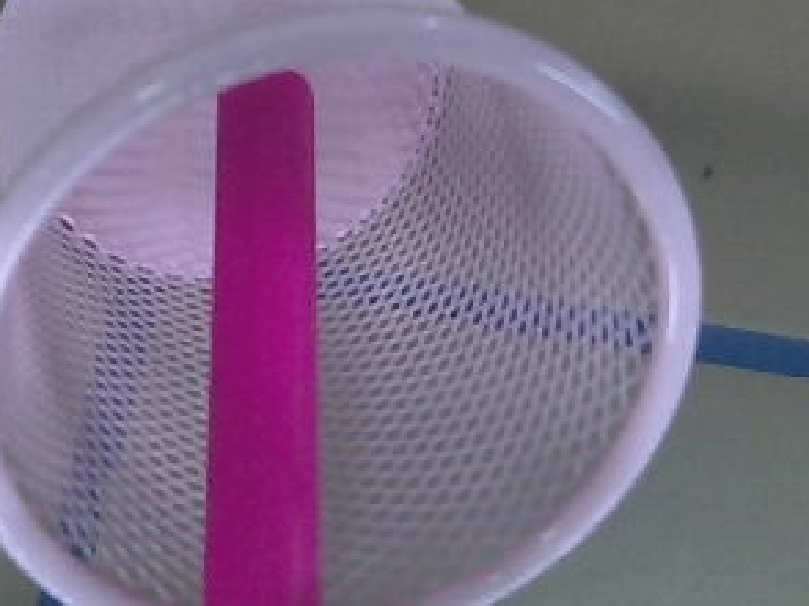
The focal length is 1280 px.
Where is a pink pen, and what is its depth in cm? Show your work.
Location: (260, 447)
Opposite edges: (210, 425), (317, 425)
Apparent size = 317 - 210 = 107 px
Physical size ≈ 1.4 cm
Depth = focal length * physical size / apparent size = 1280 * 1.4 / 107 = 16.7 cm
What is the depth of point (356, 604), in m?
0.176
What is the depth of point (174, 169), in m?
0.235
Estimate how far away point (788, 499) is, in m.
0.317
